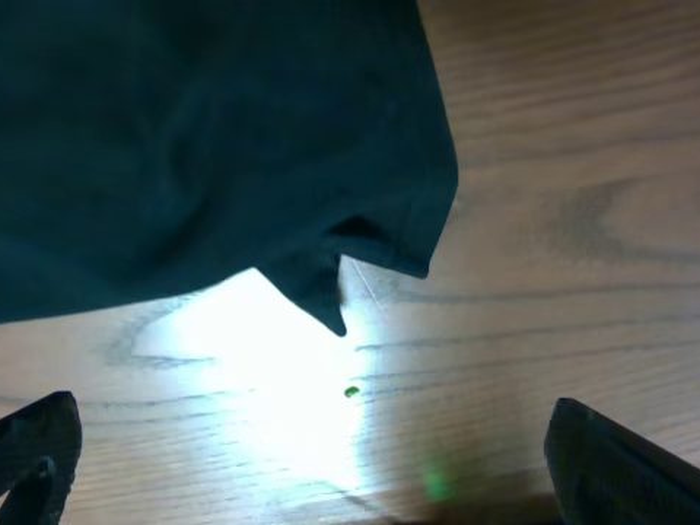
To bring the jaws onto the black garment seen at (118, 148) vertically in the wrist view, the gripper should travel 1.2 inches up.
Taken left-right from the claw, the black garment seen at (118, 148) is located 3.4 inches to the left.
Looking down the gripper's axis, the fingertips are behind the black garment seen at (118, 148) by 5.3 inches.
